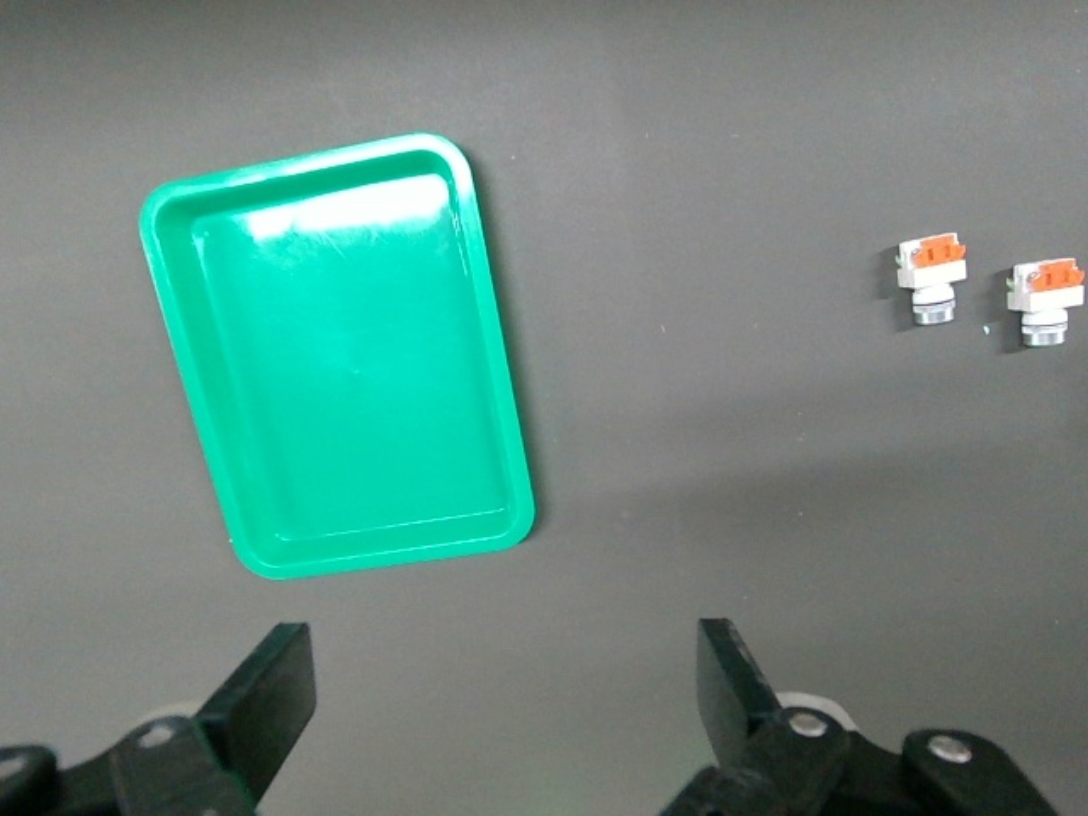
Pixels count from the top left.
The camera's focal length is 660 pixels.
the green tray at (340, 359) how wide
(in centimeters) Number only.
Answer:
26.2
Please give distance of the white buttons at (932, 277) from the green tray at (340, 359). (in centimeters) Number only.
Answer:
46.2
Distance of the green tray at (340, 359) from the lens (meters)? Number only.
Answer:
0.547
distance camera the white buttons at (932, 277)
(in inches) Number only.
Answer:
18.9
